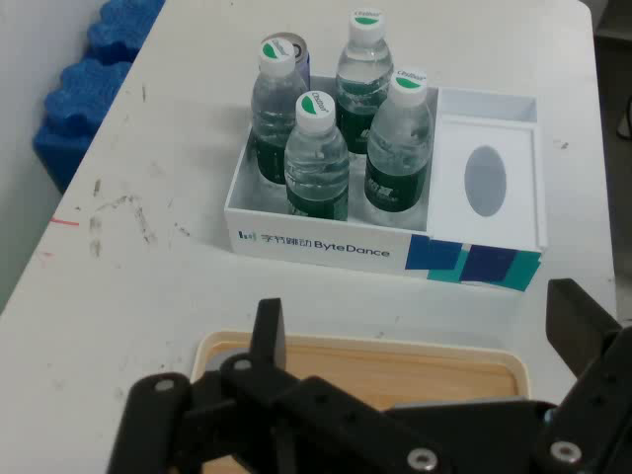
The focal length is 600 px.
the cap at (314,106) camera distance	47.9 cm
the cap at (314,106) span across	3.1 cm
